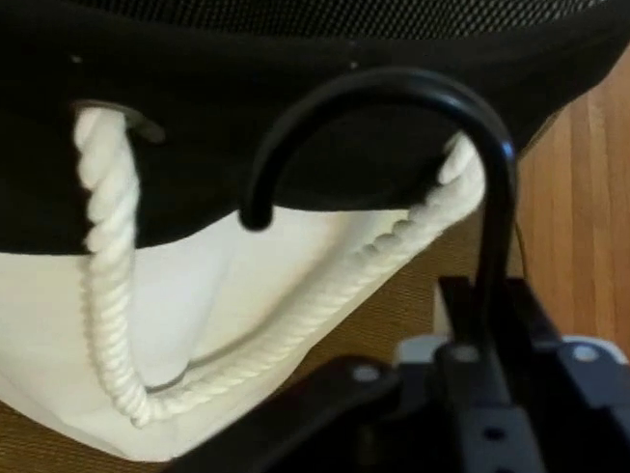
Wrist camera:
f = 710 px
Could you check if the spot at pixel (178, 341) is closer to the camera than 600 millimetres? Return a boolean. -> True
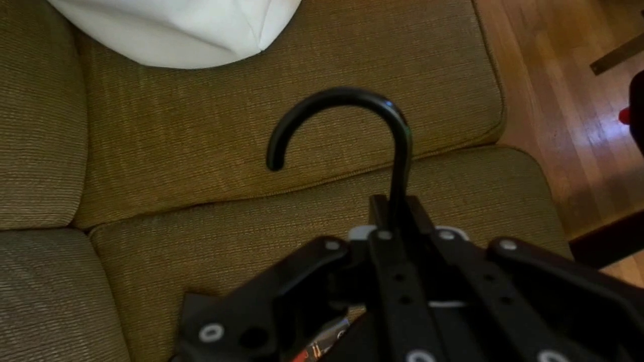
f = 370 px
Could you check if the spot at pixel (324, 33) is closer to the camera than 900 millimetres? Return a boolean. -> True
